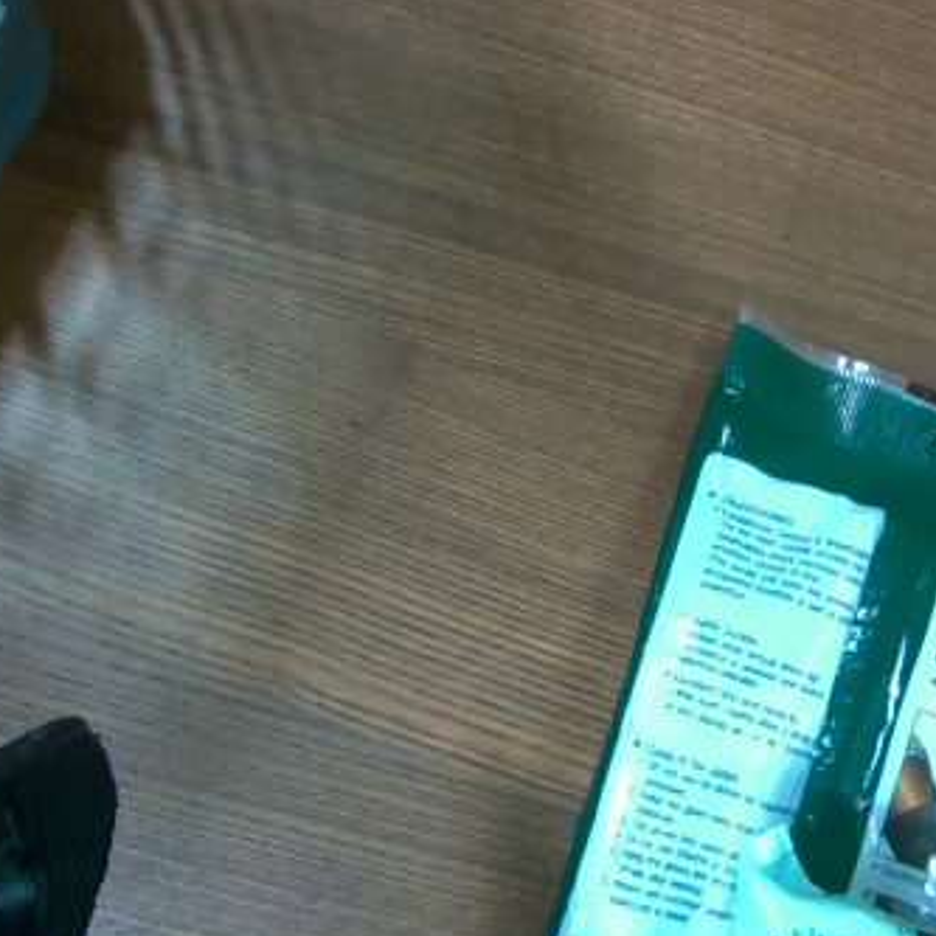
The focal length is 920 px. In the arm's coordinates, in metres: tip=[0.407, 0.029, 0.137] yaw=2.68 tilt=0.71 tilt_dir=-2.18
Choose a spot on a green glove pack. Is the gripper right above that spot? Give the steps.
Green glove pack: at (889, 631)
Going straight down, the gripper lands at: (511, 708)
Offset right in the picture ~ 0.098 m
Offset up in the picture ~ 0.021 m
Picture right, in the arm's axes = (cos(yaw), sin(yaw)) = (cos(2.68), sin(2.68)) = (-0.895, 0.445)
Picture up, in the arm's axes = (-sin(yaw), cos(yaw)) = (-0.445, -0.895)
Move = offset right * picture right + offset up * picture up = 0.098 * (-0.895, 0.445) + 0.021 * (-0.445, -0.895) = (-0.097, 0.025) m
Goal = tip + move = (0.407, 0.029) + (-0.097, 0.025) = (0.310, 0.054) m
Distance to move = sqrt((-0.097)**2 + 0.025**2) = 0.100 m
Lined up (within 0.02 m)? 0.100 >= 0.02, so no
